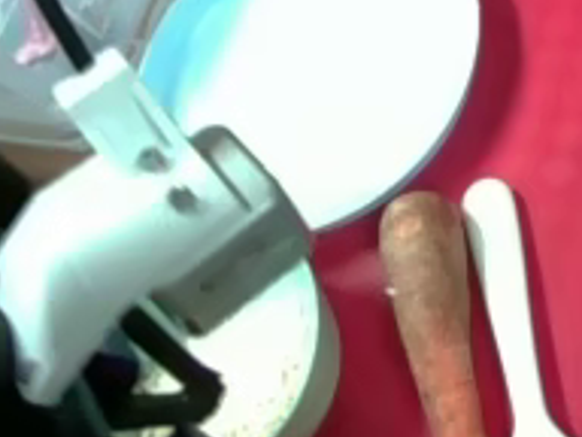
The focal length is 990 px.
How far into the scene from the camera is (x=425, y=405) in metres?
0.375

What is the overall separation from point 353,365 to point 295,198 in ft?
0.283

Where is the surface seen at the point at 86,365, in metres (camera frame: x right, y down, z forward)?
(-0.050, 0.036, 0.252)

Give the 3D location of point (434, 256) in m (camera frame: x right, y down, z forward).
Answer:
(0.057, 0.014, 0.382)

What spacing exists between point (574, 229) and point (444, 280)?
0.192ft

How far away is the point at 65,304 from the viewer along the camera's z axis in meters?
0.233

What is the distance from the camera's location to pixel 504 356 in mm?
371

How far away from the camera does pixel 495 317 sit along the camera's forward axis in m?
0.379

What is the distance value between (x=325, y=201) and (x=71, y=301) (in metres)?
0.227

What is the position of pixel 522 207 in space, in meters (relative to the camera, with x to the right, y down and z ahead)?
(0.097, -0.005, 0.402)

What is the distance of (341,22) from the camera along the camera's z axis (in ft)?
1.597

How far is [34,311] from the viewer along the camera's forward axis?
232 millimetres

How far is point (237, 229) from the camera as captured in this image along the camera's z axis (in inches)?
9.44

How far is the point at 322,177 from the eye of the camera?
17.92 inches

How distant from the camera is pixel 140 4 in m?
0.545

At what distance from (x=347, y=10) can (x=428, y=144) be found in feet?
0.348

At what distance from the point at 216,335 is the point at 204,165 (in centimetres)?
19.4
